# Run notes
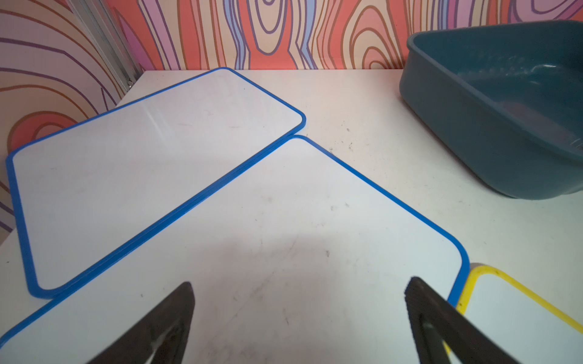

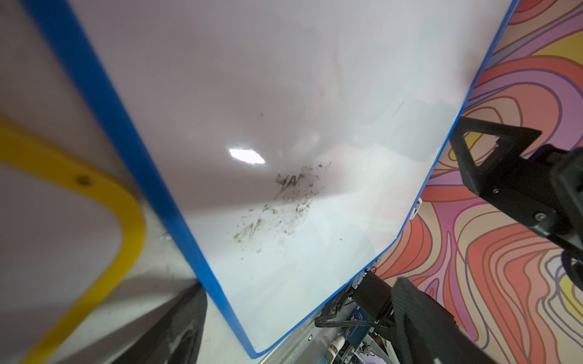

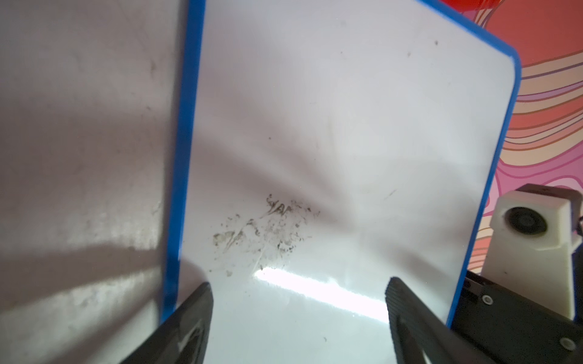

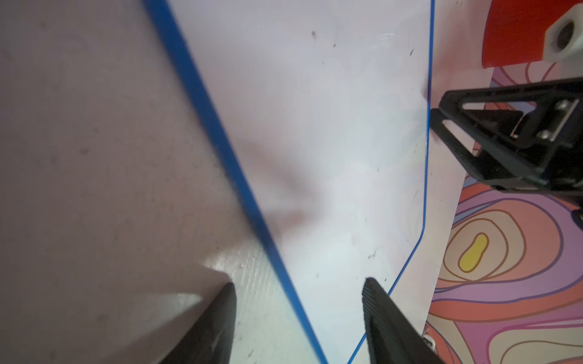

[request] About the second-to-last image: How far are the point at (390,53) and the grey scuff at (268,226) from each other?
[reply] 4.3 inches.
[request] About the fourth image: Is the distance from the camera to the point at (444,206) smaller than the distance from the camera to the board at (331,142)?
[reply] No.
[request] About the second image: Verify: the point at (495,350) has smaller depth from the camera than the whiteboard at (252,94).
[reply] No.
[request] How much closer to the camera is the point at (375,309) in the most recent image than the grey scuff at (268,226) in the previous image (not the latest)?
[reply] 1.3 inches.
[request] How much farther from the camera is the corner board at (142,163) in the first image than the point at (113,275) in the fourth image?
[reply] 6.3 inches.
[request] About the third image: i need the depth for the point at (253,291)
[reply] 4.6 inches.
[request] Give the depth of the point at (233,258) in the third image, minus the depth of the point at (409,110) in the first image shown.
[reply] -7.4 inches.
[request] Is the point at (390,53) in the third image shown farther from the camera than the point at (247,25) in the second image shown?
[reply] Yes.
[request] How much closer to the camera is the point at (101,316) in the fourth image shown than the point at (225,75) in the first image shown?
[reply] 11.4 inches.
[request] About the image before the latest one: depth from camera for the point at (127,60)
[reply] 2.6 inches.
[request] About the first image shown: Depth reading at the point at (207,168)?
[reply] 8.8 inches.
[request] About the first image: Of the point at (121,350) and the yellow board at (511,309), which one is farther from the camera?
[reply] The yellow board at (511,309).
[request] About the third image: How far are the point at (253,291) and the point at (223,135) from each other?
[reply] 3.3 inches.
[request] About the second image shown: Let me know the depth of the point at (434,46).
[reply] 4.5 inches.
